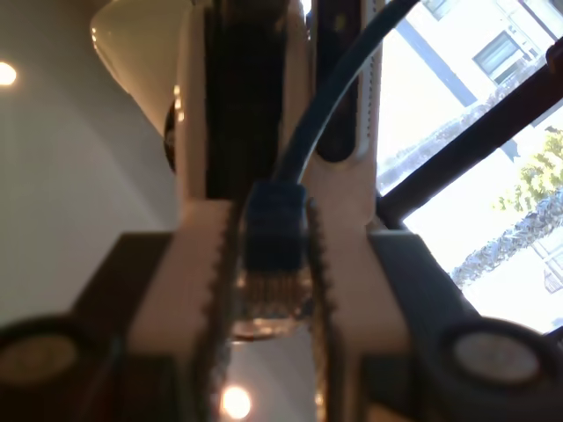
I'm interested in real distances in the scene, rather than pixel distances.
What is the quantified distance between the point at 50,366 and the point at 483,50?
3.742 m

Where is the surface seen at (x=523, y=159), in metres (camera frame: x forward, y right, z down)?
(3.475, 1.573, -0.354)

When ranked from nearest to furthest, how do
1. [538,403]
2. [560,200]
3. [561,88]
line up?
[538,403]
[561,88]
[560,200]

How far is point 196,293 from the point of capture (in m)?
0.082

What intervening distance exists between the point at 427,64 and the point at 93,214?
228.5 centimetres

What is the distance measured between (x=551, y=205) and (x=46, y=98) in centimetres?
306.0

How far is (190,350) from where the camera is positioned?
0.074 metres

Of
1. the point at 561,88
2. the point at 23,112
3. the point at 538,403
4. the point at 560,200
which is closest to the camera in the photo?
the point at 538,403

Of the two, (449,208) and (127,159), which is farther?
(449,208)

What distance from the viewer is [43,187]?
7.646 ft

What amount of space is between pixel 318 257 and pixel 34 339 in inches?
1.87

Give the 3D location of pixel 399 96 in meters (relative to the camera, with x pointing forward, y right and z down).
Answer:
(3.559, 0.798, -0.784)

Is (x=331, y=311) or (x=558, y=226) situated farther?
(x=558, y=226)

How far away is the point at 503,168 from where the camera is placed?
3.498 metres

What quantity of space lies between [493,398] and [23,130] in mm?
2513

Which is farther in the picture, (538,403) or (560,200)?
(560,200)

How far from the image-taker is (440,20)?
132.81 inches

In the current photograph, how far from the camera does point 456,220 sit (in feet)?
11.741

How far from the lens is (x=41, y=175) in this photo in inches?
91.62

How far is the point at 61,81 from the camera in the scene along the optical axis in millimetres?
2418

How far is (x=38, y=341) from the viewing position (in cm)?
7.4

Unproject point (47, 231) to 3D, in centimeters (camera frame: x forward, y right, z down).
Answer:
(233.5, -100.1, 7.4)

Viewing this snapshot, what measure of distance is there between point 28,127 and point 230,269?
248.1 centimetres
